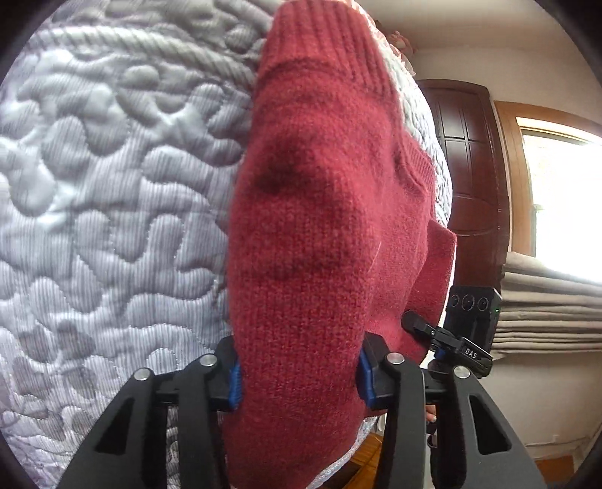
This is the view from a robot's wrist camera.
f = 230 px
Euclidean distance the dark wooden door at pixel (466, 158) to the pale grey quilted bedspread at pixel (112, 187) - 1.412 m
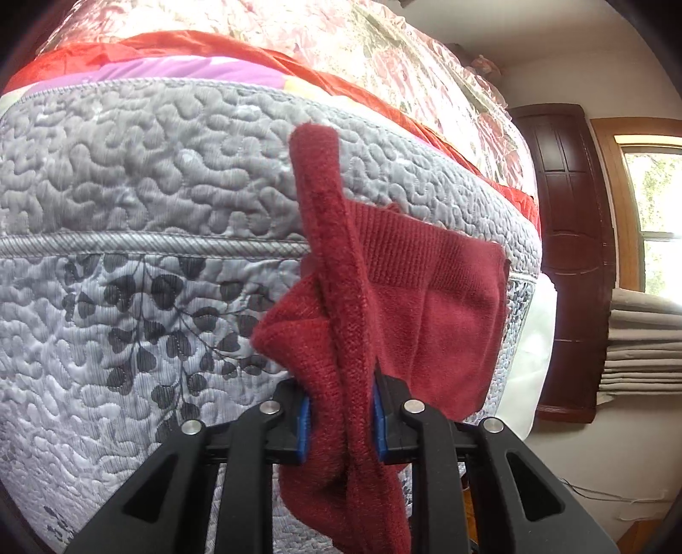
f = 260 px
Euclidean distance the spot at pixel (320, 479) to the red garment at pixel (426, 307) - 0.248 m
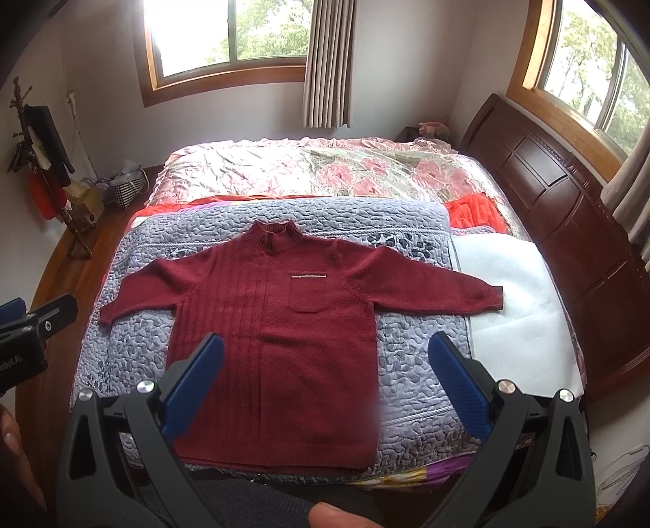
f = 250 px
Euclidean distance the spot at pixel (325, 118) to the spot at pixel (141, 291) - 1.713 m
